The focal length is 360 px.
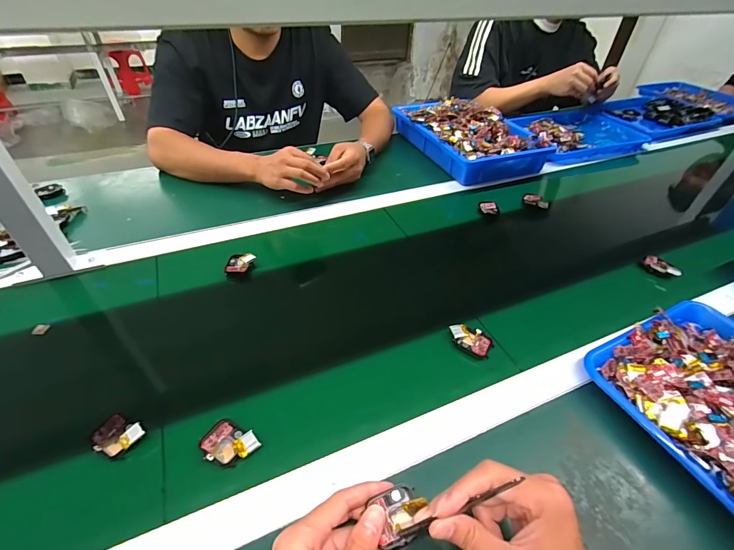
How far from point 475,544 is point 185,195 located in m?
0.809

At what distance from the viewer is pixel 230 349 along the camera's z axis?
889 mm

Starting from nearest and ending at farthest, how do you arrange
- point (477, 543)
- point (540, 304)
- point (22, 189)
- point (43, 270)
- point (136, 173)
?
1. point (477, 543)
2. point (22, 189)
3. point (43, 270)
4. point (540, 304)
5. point (136, 173)

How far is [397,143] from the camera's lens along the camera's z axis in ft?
3.072

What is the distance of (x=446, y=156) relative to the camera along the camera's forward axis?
785 millimetres

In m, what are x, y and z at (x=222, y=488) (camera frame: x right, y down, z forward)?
(-0.139, 0.206, 0.344)

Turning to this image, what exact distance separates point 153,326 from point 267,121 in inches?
22.20

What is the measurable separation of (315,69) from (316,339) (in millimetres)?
698

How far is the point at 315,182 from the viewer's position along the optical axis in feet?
2.186

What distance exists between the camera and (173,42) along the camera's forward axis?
0.742 m

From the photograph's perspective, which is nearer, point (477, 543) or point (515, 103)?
point (477, 543)

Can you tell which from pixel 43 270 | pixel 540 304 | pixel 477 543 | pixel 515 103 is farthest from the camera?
pixel 515 103

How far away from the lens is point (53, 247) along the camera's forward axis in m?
0.508

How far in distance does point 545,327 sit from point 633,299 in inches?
5.69

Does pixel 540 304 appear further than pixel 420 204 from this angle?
No

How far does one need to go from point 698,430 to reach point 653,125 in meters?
1.090

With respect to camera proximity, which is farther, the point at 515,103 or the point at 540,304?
the point at 515,103

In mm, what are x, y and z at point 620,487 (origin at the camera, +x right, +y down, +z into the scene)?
(249, 209, 350)

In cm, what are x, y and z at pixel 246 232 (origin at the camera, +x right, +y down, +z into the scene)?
(-22.7, -8.0, 67.5)

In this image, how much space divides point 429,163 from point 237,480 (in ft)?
2.434

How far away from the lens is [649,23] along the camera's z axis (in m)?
1.811

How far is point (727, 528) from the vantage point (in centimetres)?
31.9

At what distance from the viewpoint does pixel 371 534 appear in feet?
0.889
